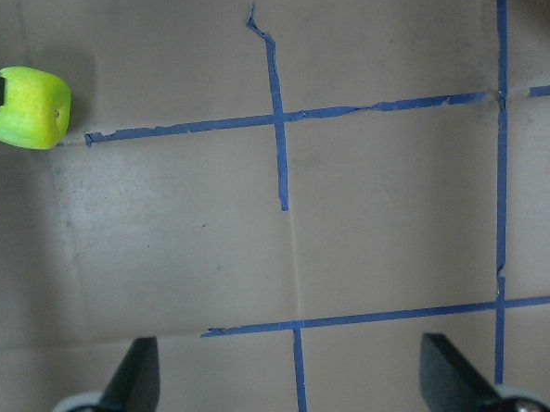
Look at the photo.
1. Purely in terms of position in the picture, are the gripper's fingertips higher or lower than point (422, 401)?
higher
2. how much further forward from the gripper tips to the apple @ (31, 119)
240 mm
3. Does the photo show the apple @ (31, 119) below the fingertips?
no
